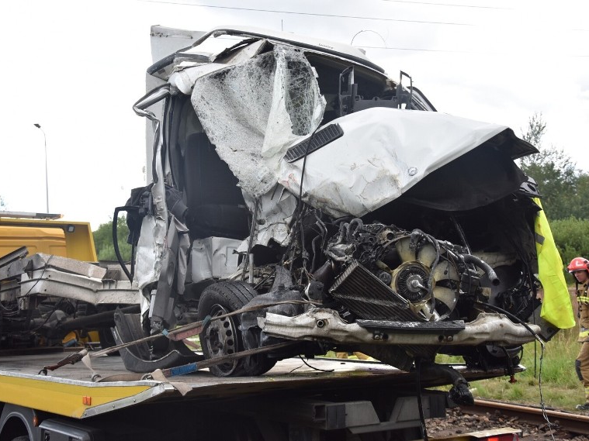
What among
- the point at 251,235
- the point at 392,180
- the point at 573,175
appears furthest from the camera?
the point at 573,175

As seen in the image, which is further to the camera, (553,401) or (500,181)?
(553,401)

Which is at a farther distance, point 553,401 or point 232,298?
point 553,401

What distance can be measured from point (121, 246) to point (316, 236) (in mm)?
27848

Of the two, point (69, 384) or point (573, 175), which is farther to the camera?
point (573, 175)

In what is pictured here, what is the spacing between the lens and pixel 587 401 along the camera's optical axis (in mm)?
8947

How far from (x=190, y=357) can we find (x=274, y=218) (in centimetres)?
115

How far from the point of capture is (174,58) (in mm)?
6093

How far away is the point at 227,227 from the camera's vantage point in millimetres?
6199

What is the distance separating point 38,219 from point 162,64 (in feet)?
14.0

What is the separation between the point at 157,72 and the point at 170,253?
1.68 metres

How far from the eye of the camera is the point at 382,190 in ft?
14.5

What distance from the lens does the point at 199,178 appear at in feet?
20.0

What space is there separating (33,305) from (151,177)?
174 cm

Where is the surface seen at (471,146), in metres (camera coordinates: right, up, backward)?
(1.05, 0.44, -4.46)

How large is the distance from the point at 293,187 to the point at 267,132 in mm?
585

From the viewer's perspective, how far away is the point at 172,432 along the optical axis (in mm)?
4859

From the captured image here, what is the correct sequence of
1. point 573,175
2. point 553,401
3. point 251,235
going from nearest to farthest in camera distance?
point 251,235, point 553,401, point 573,175

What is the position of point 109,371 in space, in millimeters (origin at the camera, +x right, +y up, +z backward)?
(-1467, -1196, -5945)

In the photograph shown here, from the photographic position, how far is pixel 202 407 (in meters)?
4.87

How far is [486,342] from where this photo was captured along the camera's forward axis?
4516 mm

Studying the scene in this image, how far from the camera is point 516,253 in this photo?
5.34 m

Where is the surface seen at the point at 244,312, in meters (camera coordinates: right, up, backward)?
(-0.31, -0.56, -4.59)
